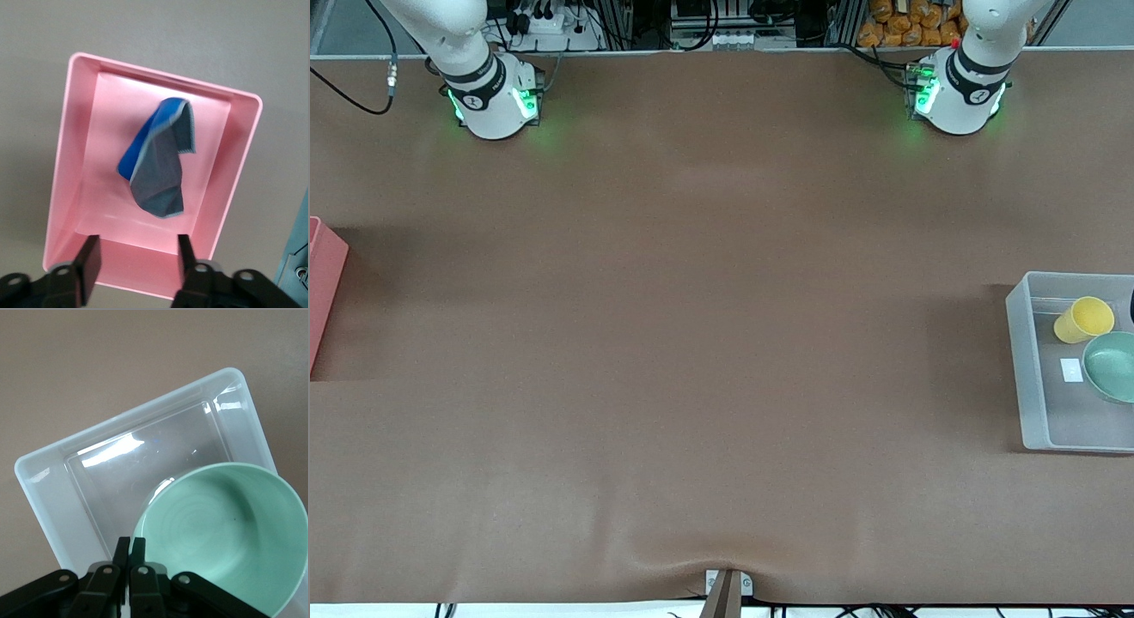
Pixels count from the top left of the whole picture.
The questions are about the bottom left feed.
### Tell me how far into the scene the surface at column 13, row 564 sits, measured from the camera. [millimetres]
Maybe 365 millimetres.

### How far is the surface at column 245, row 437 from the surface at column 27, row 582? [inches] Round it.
It's about 15 inches.

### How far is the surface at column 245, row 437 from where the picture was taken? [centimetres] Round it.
It's about 28 centimetres away.

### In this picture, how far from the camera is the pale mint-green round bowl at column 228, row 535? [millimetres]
214 millimetres from the camera.

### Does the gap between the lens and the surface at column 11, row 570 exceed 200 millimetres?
yes

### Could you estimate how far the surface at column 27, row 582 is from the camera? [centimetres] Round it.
The depth is 37 centimetres.

